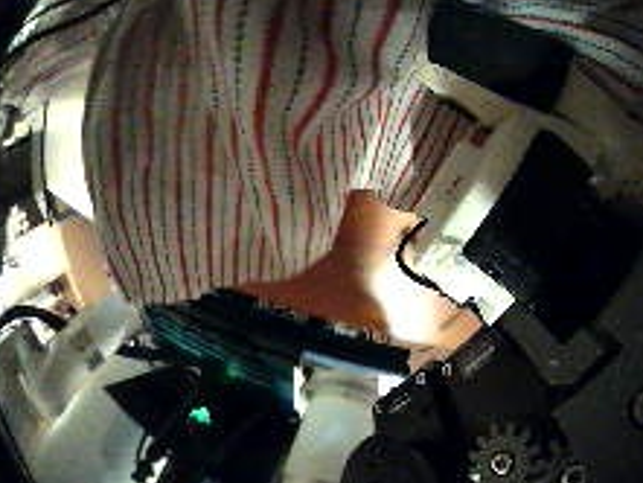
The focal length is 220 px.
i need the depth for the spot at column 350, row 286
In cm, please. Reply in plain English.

The spot at column 350, row 286 appears at a camera distance of 12.4 centimetres.

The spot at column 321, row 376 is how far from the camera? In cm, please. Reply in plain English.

The spot at column 321, row 376 lies at roughly 24.2 centimetres from the camera.

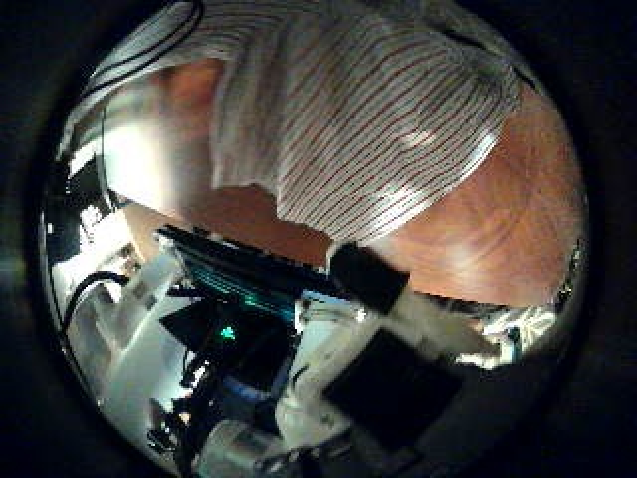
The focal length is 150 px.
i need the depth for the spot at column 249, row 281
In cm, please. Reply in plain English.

The spot at column 249, row 281 appears at a camera distance of 27.3 centimetres.

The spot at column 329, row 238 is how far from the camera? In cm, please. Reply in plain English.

The spot at column 329, row 238 lies at roughly 10.3 centimetres from the camera.

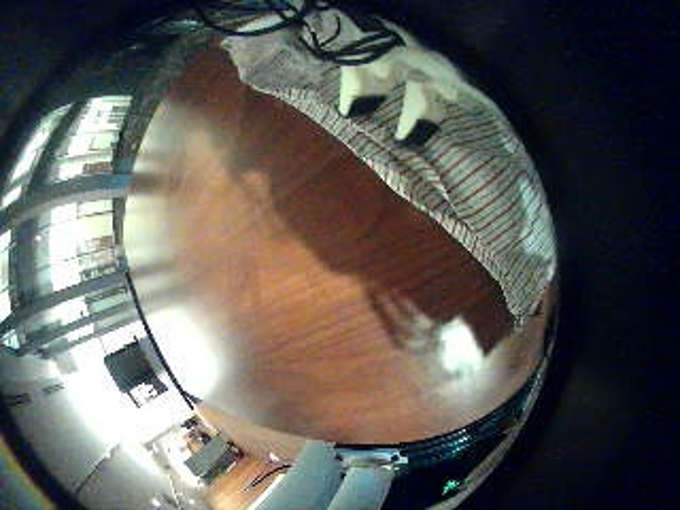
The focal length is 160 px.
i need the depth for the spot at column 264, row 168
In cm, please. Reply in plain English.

The spot at column 264, row 168 appears at a camera distance of 8.4 centimetres.

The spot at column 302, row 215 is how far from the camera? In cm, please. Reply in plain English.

The spot at column 302, row 215 lies at roughly 8.0 centimetres from the camera.

